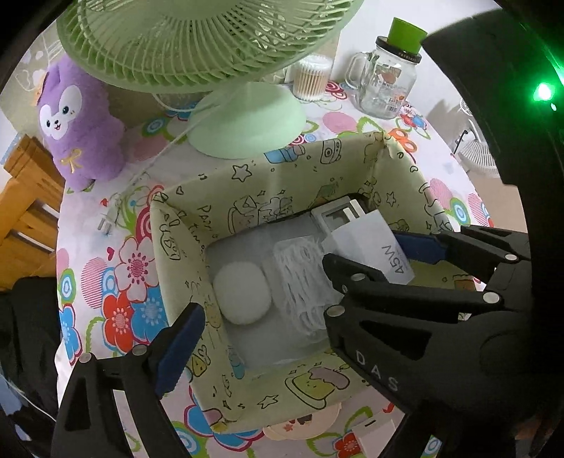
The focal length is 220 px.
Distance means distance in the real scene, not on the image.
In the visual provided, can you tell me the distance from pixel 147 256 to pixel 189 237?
94mm

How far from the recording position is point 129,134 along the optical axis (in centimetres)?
26.1

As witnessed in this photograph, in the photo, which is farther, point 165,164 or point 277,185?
point 165,164

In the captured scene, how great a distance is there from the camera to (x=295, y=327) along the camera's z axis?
0.169m

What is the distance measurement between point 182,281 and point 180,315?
0.027 meters

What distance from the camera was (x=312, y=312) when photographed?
0.169m

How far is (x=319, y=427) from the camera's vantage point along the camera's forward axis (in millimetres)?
152

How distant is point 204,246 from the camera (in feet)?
0.612

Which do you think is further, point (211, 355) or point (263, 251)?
point (263, 251)

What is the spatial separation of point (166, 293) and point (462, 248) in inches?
6.59

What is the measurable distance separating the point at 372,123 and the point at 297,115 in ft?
0.417

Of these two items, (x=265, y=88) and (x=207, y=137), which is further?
(x=265, y=88)

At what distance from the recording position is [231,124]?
0.240 m

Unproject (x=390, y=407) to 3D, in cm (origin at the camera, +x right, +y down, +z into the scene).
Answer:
(11.4, 17.4, 16.4)

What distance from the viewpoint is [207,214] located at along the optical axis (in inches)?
5.78

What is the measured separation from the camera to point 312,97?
29.1cm

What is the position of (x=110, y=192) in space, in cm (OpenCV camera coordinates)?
(-24.5, -7.5, 22.6)

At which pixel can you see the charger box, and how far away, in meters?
(366, 242), 0.133 meters
